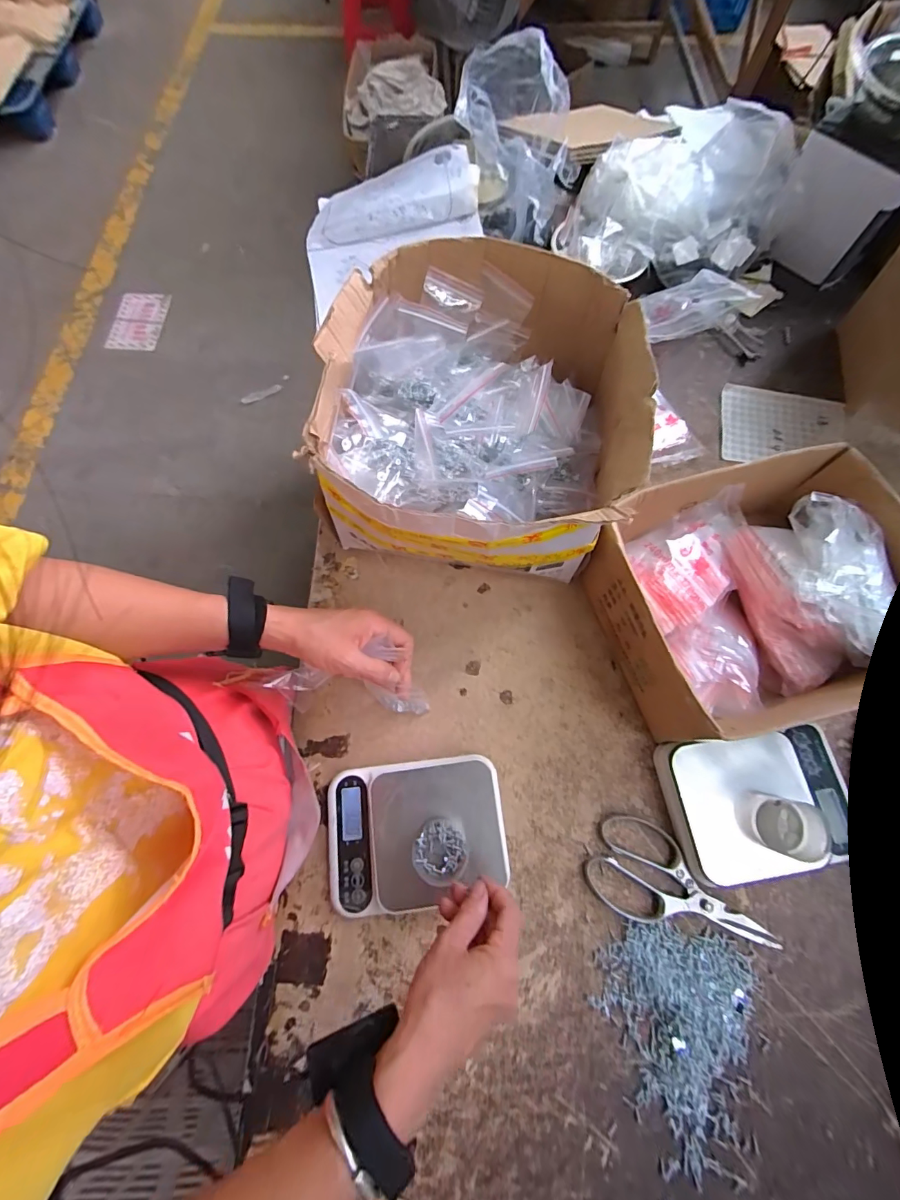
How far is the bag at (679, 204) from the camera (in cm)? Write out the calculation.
Edges: (579, 190), (788, 189)
Physical size across the line of sight: about 32.1 cm
Apparent size = sqrt((788 - 579)^2 + (190 - 189)^2) = 209 px
Focal length: about 440 px
Depth = focal length * physical size / apparent size = 440 * 32.1 / 209 = 67.6 cm
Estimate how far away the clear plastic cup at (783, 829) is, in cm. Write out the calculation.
Edges: (738, 819), (830, 838)
Physical size across the line of sight: about 9.8 cm
Apparent size = sqrt((830 - 738)^2 + (838 - 819)^2) = 94 px
Depth = focal length * physical size / apparent size = 440 * 9.8 / 94 = 45.9 cm
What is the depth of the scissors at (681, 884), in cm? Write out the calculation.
Edges: (623, 813), (763, 947)
Physical size across the line of sight: about 20.7 cm
Apparent size = sqrt((763 - 623)^2 + (947 - 813)^2) = 194 px
Depth = focal length * physical size / apparent size = 440 * 20.7 / 194 = 46.9 cm
